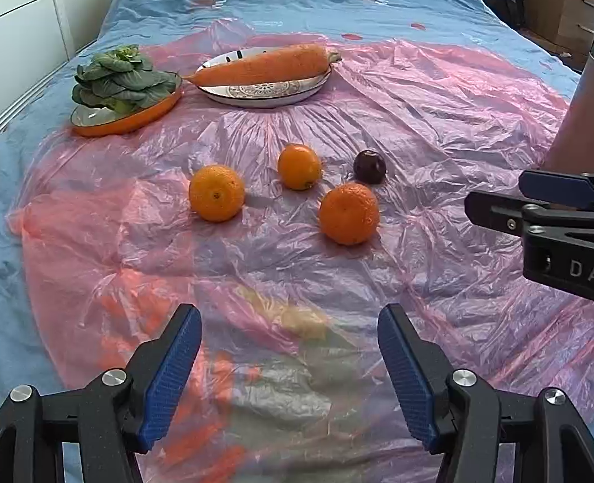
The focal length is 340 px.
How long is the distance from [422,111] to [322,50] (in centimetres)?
16.4

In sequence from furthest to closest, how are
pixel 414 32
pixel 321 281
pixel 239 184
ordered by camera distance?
pixel 414 32
pixel 239 184
pixel 321 281

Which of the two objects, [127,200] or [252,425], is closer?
[252,425]

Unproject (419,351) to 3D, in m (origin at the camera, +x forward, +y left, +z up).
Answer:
(0.090, -0.035, -0.032)

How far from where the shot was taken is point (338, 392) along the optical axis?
17.4cm

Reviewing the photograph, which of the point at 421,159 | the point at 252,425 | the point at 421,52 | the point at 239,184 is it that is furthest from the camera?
the point at 421,52

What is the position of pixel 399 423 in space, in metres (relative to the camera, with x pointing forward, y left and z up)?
(0.159, -0.056, -0.099)

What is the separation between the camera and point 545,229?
100 millimetres

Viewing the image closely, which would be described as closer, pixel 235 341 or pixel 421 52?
pixel 235 341

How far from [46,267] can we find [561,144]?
0.481 meters

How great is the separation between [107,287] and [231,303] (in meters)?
0.091

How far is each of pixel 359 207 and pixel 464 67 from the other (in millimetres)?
436

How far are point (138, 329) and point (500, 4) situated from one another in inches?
75.48

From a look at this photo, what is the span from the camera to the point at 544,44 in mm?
1166

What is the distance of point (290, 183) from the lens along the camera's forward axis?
27.8 centimetres

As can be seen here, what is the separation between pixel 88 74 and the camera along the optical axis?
0.332m

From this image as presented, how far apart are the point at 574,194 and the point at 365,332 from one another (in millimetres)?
152

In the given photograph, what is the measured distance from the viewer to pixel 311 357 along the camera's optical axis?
188mm

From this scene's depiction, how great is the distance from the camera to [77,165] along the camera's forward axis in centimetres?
30.7

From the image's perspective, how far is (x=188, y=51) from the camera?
18.99 inches

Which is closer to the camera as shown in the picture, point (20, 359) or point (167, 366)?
point (167, 366)

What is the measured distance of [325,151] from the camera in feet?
1.018

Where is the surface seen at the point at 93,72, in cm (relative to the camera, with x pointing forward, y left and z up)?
(33.1, 25.5, 21.0)
